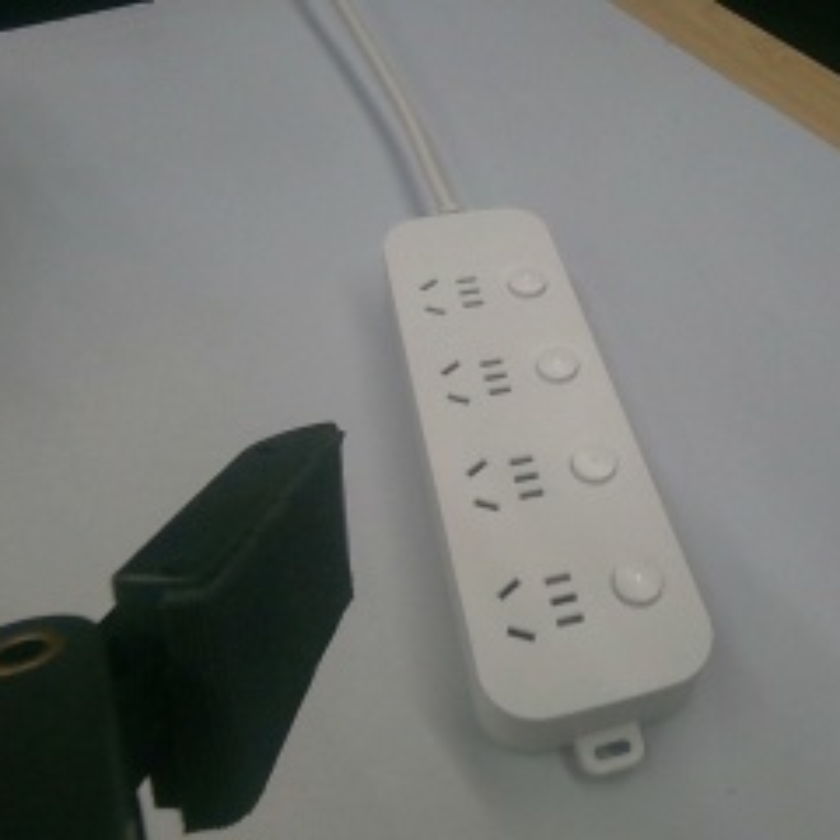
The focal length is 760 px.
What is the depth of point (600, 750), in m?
0.218
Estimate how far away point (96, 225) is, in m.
0.337
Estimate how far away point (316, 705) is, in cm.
22.4
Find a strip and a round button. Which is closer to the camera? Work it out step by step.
Strip: pixel (544, 463), depth ≈ 24.1 cm
Round button: pixel (635, 582), depth ≈ 21.7 cm
Comparison: 21.7 < 24.1
Closer: round button
